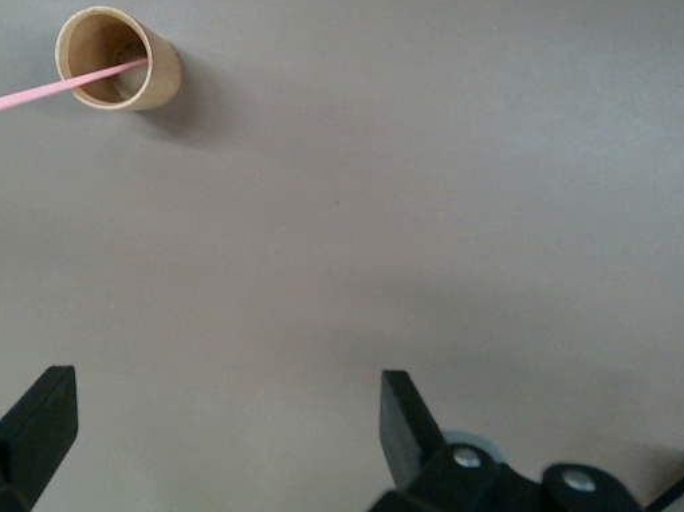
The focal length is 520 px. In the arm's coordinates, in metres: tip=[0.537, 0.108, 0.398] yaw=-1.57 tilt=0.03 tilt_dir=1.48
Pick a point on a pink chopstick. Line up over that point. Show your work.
Pink chopstick: at (6, 102)
Spot straight below the gripper: (266, 205)
Offset right in the image ≈ -0.180 m
Offset up in the image ≈ 0.101 m
Image right, in the arm's axes = (cos(yaw), sin(yaw)) = (cos(-1.57), sin(-1.57)) = (0.001, -1.000)
Image up, in the arm's axes = (-sin(yaw), cos(yaw)) = (1.000, 0.001)
Move = offset right × image right + offset up × image up = -0.180 × (0.001, -1.000) + 0.101 × (1.000, 0.001) = (0.101, 0.180) m
Goal = tip + move = (0.537, 0.108) + (0.101, 0.180) = (0.638, 0.288) m
Distance to move = √(0.101² + 0.180²) = 0.206 m
Already lined up (within 0.02 m)? 0.206 ≥ 0.02, so no
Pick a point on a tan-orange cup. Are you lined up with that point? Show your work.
Tan-orange cup: at (98, 36)
Spot straight below the gripper: (266, 205)
Offset right in the image ≈ -0.150 m
Offset up in the image ≈ 0.167 m
Image right, in the arm's axes = (cos(yaw), sin(yaw)) = (cos(-1.57), sin(-1.57)) = (0.001, -1.000)
Image up, in the arm's axes = (-sin(yaw), cos(yaw)) = (1.000, 0.001)
Move = offset right × image right + offset up × image up = -0.150 × (0.001, -1.000) + 0.167 × (1.000, 0.001) = (0.167, 0.150) m
Goal = tip + move = (0.537, 0.108) + (0.167, 0.150) = (0.704, 0.258) m
Distance to move = √(0.167² + 0.150²) = 0.224 m
Lined up (within 0.02 m)? 0.224 ≥ 0.02, so no
